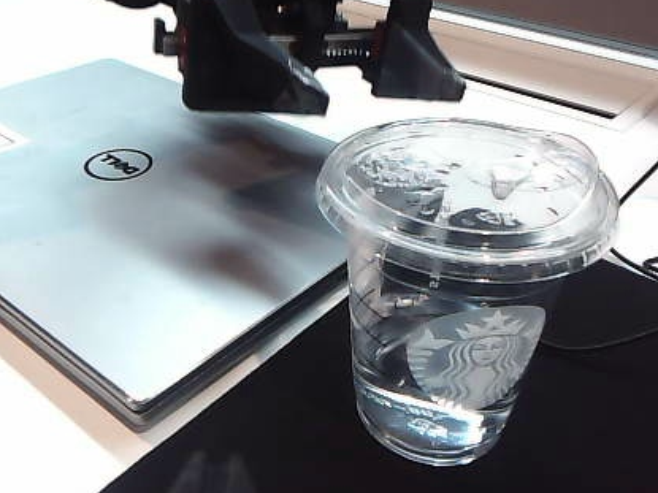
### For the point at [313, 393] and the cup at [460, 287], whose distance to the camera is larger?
The point at [313, 393]

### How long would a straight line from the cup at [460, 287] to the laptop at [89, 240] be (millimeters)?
213 millimeters

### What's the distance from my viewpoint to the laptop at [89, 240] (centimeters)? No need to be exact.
36 centimeters

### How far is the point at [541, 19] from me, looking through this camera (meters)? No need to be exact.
0.69 meters

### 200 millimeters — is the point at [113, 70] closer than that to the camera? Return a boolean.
False

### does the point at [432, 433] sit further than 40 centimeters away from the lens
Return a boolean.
False

